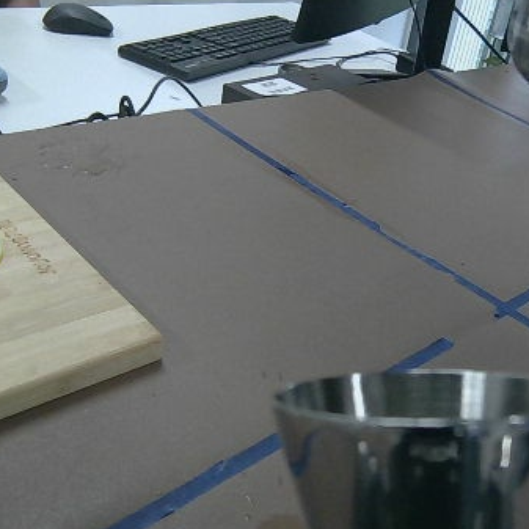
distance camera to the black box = 101 cm
